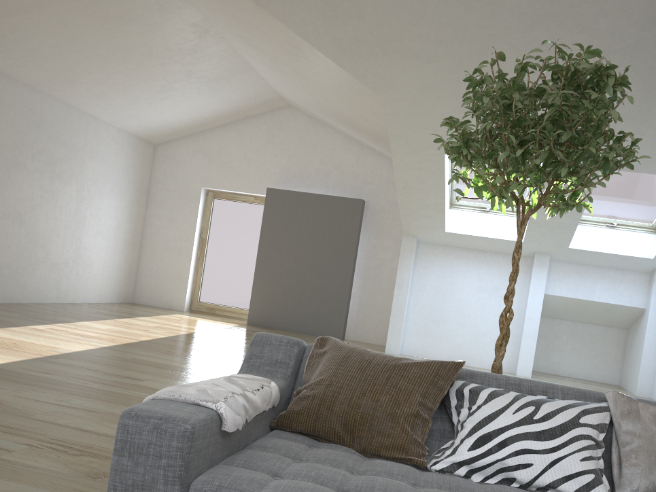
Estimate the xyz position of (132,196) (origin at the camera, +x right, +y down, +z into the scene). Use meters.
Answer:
(-3.25, -0.81, 10.40)

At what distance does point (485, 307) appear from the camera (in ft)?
27.5

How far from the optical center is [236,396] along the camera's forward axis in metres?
1.67

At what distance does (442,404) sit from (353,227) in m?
7.56

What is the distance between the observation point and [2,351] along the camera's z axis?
15.6 feet

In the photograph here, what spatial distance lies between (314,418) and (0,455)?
1.49 m

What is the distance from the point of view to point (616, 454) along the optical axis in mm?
1779

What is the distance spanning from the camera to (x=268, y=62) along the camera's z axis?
304 inches

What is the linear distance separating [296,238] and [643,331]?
5285mm

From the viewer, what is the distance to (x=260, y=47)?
709cm

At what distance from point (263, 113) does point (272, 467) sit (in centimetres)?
932

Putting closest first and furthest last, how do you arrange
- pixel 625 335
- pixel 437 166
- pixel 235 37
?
pixel 437 166 → pixel 235 37 → pixel 625 335

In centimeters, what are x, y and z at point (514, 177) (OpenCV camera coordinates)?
(72, -27, 231)

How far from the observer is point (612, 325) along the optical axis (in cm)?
865

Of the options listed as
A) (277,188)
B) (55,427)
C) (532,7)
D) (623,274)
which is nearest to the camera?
(55,427)

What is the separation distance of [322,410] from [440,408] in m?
0.42

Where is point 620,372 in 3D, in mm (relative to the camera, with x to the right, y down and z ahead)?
(4362, 1878, 8613)

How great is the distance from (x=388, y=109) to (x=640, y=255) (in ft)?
13.1

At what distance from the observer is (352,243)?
375 inches

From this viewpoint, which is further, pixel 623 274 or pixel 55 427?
pixel 623 274

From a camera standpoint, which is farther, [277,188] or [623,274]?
[277,188]

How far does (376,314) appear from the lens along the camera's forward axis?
9.63m

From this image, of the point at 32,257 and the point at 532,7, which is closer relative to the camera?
the point at 532,7
